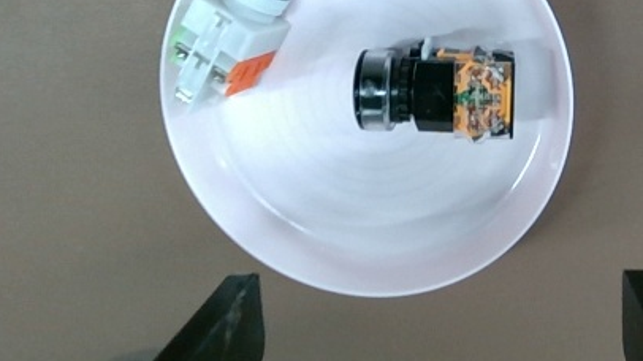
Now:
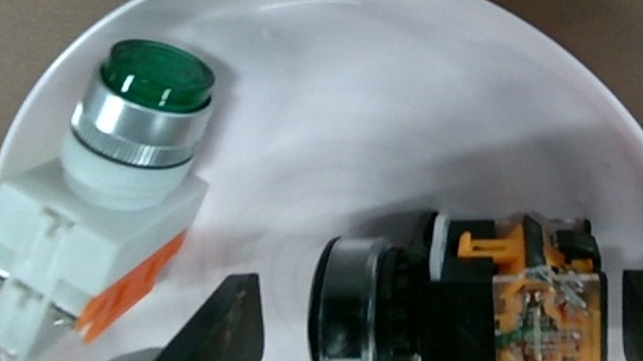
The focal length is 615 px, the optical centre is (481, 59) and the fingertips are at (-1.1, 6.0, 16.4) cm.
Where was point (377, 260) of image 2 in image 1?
[390, 61]
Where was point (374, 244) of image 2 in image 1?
[389, 53]
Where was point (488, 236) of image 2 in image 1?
[455, 52]
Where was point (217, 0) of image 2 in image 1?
out of view
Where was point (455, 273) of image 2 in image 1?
[434, 59]
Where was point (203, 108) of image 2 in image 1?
out of view
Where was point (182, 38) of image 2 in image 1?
out of view
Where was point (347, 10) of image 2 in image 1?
out of view
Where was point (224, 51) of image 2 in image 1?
out of view
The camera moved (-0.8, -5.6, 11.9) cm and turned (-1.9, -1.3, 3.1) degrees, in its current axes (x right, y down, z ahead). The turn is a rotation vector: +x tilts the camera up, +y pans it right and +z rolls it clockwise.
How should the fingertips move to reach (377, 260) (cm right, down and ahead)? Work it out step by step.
Same point in image 1: (390, 61)
Lens distortion: small
Without the rotation = (390, 61) rotated by (1.9, 1.3, -3.1) degrees = (404, 45)
Parallax in y = 45 − 260 = -215 px
Pixels from centre = 45 − 59 = -14 px
Depth = (focal length × move down − pixels from centre × move ahead) / parallax = (615 × (-5.6) − (-14) × 11.9) / (-215) = (-3444 − (-166.6)) / (-215) = -3277.4 / (-215) = 15.2 cm
Right of the camera = (x − centre x) × depth / focal length = (377 − 481) × 15.2 / 615 = -2.6 cm
Down from the camera = (y − centre y) × depth / focal length = (260 − 59) × 15.2 / 615 = 5.0 cm
Offset = (right, down, depth) − fingertips = (-2.6, 5.0, 15.2) − (-1.1, 6.0, 16.4) = (-1.5, -1.0, -1.2) cm
Between the fingers? maybe
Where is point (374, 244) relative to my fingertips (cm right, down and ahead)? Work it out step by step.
Same point in image 1: (389, 53)
Lens distortion: small
Without the rotation = (389, 53) rotated by (1.9, 1.3, -3.1) degrees = (402, 37)
Parallax in y = 37 − 244 = -207 px
Pixels from centre = 37 − 59 = -22 px
Depth = (focal length × move down − pixels from centre × move ahead) / parallax = (615 × (-5.6) − (-22) × 11.9) / (-207) = (-3444 − (-261.8)) / (-207) = -3182.2 / (-207) = 15.4 cm
Right of the camera = (x − centre x) × depth / focal length = (374 − 481) × 15.4 / 615 = -2.7 cm
Down from the camera = (y − centre y) × depth / focal length = (244 − 59) × 15.4 / 615 = 4.6 cm
Offset = (right, down, depth) − fingertips = (-2.7, 4.6, 15.4) − (-1.1, 6.0, 16.4) = (-1.6, -1.4, -1.0) cm
Between the fingers? maybe
